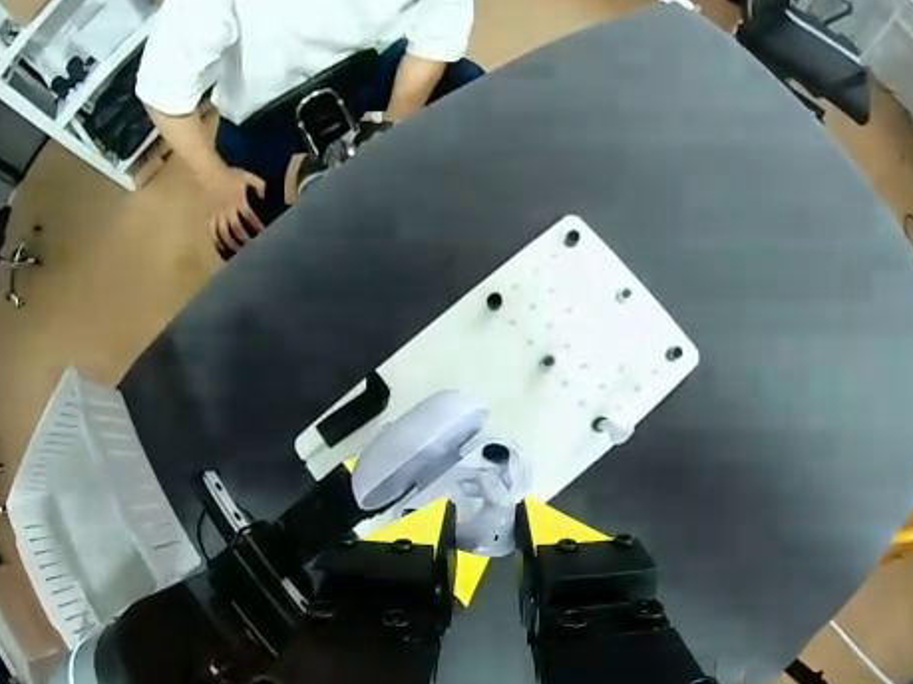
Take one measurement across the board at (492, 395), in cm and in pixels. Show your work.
Physical span ≈ 15.8 cm
Edges: (433, 323), (566, 483)
Span in pixels = √((566 − 433)² + (483 − 323)²) = 208 px
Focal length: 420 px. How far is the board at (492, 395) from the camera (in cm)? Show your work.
Depth = focal length × physical span ÷ span in pixels = 420 × 15.8 ÷ 208 = 31.9 cm
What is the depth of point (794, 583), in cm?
28.2
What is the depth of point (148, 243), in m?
1.19
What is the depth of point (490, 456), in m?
0.12
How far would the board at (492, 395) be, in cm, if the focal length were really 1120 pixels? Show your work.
Depth = focal length × physical span ÷ span in pixels = 1120 × 15.8 ÷ 208 = 85.1 cm
